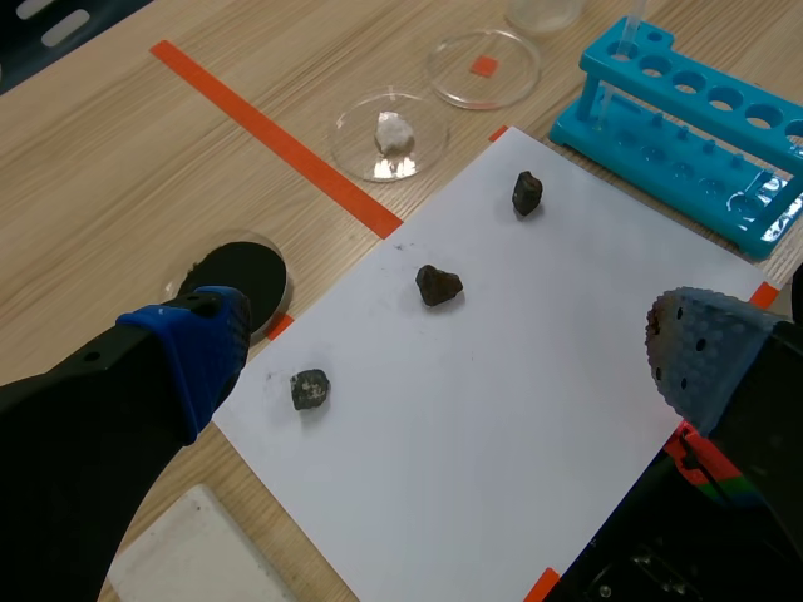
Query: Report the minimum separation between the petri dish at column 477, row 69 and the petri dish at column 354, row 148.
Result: 12 mm.
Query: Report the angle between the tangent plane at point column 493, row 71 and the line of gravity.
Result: 90°.
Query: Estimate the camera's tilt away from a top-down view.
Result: 28°.
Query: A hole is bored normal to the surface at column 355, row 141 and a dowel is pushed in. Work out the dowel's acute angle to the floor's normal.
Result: 0°.
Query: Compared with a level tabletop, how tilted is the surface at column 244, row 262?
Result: 2°.
